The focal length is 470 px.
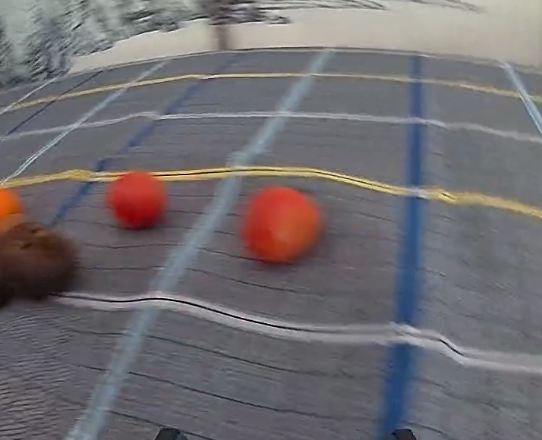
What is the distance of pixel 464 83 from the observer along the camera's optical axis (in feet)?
1.347

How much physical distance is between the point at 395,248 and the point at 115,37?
68.4 cm

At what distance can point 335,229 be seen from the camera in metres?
0.229

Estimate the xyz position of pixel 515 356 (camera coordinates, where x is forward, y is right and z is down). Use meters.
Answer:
(0.153, 0.092, 0.048)

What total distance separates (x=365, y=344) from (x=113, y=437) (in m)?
0.098

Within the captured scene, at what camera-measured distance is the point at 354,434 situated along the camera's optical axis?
0.445 ft

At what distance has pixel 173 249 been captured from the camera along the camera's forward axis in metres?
0.230

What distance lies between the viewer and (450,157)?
0.284 meters

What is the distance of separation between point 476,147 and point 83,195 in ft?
0.866

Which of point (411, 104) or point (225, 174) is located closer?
point (225, 174)

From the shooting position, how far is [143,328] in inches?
7.33

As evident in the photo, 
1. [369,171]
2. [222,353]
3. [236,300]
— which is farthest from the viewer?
[369,171]

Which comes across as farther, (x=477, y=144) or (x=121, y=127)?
(x=121, y=127)

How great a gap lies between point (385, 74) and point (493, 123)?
0.456 ft

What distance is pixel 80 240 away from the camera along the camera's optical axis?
0.250 metres

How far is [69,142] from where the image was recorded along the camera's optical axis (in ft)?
1.278

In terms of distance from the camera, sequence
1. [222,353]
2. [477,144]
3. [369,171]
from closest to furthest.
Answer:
[222,353], [369,171], [477,144]

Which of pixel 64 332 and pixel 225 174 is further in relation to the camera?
pixel 225 174

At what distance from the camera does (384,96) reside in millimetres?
385

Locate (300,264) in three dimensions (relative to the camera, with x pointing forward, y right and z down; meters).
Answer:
(0.209, 0.013, 0.020)

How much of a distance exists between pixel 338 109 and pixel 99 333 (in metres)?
0.256

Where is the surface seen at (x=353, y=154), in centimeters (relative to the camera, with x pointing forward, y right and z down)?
(29.5, 5.2, -4.3)

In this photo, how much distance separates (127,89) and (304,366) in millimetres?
428
